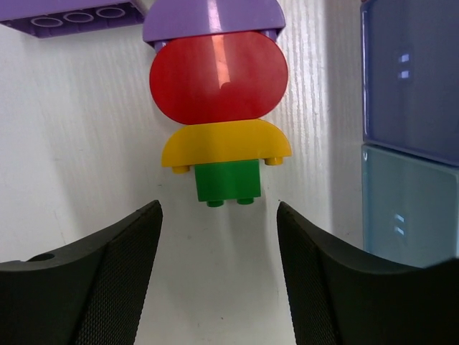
Operator: Suppose the green brick @ (232,180) leans over sideways onto the purple brick @ (40,18). Which side of the green brick @ (232,180) should be propped, right or left, camera's view?
Robot: left
Operator: To guard the green brick @ (232,180) against a sideways collision with the purple brick @ (40,18), on which side of the green brick @ (232,180) should a bumper go, left or right?
Robot: left
Operator: Taking the top-left corner as the origin, which would have the minimum y pixel coordinate, the green brick @ (232,180) or the purple brick @ (40,18)?
Robot: the purple brick
